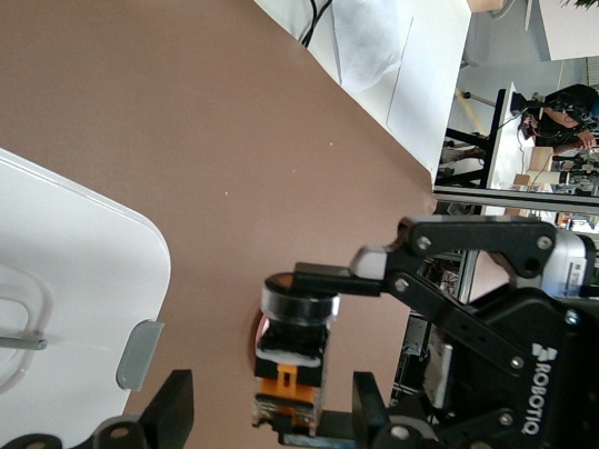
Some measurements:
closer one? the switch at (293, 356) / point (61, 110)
switch at (293, 356)
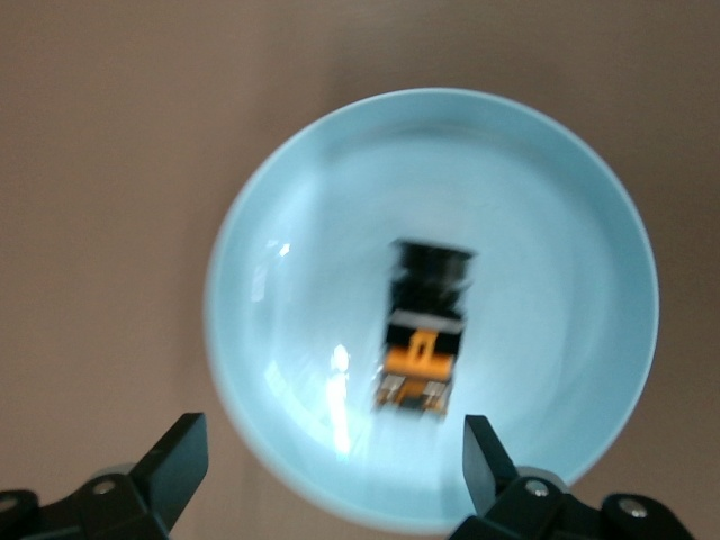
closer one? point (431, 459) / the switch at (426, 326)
switch at (426, 326)
